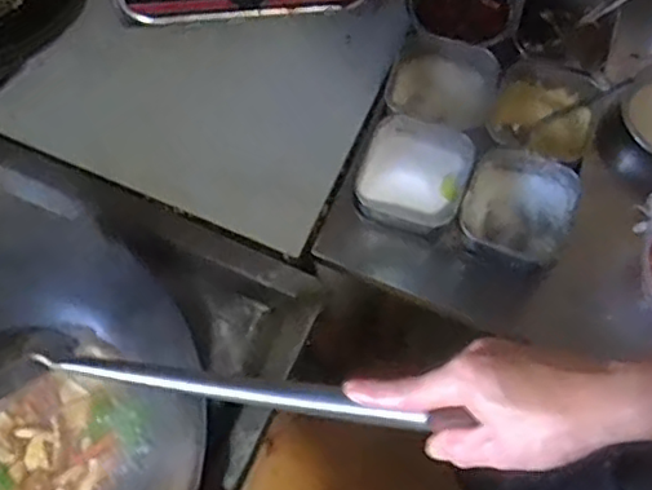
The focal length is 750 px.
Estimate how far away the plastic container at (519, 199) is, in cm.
73.1
